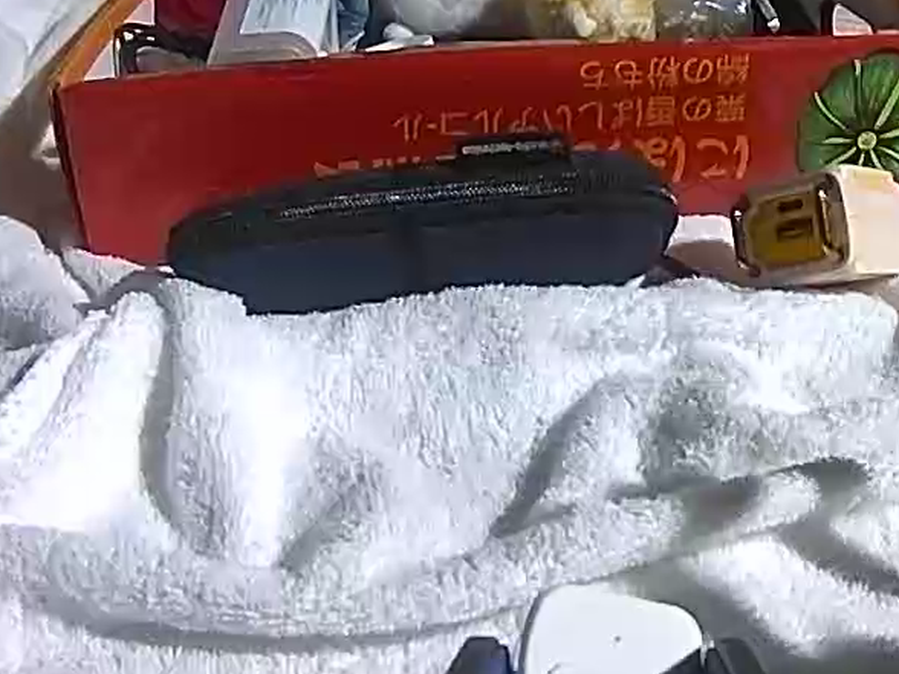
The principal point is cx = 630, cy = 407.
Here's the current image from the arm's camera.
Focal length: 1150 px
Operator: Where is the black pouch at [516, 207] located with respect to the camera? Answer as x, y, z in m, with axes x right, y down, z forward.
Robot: (-0.026, -0.047, 0.296)
